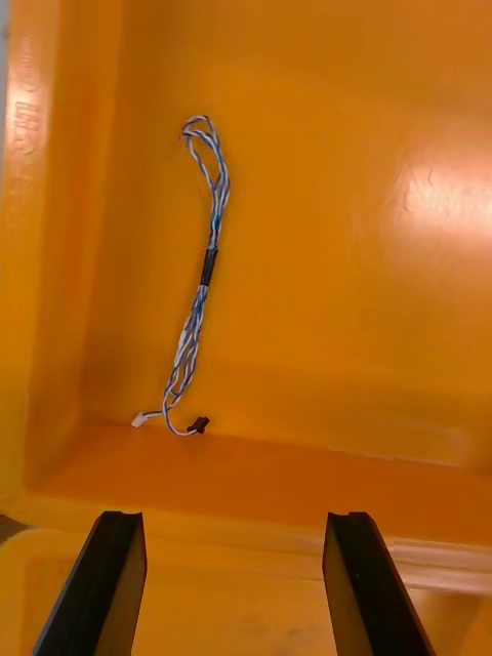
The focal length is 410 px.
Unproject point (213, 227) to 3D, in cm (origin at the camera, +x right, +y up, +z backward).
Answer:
(-1.2, 5.1, -20.5)

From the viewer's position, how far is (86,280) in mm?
207

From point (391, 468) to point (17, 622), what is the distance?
21.2cm

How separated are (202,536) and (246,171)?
17.7 cm

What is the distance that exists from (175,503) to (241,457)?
53 millimetres

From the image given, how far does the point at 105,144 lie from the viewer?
193 millimetres

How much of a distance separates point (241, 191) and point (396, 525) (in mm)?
185

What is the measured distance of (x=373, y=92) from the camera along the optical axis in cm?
19.9

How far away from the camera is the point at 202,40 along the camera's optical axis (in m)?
0.19

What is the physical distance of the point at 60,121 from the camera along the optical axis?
151mm

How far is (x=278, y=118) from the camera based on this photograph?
0.651ft

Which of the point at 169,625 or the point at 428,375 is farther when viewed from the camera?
the point at 169,625

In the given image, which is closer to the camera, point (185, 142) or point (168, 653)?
point (185, 142)

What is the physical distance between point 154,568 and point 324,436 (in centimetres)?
14.4

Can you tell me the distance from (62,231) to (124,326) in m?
0.07

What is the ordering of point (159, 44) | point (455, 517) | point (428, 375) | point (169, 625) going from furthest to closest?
point (169, 625) → point (428, 375) → point (455, 517) → point (159, 44)

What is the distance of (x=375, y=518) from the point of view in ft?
0.67

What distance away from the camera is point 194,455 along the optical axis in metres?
0.22

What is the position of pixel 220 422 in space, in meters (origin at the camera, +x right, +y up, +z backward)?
(-0.010, -0.056, -0.240)

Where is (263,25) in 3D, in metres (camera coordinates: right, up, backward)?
(0.012, 0.142, -0.187)

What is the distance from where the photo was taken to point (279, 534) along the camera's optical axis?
18.7 centimetres

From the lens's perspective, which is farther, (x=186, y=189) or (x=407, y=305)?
(x=407, y=305)

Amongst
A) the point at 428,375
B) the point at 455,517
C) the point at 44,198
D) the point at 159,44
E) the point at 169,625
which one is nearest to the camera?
the point at 44,198
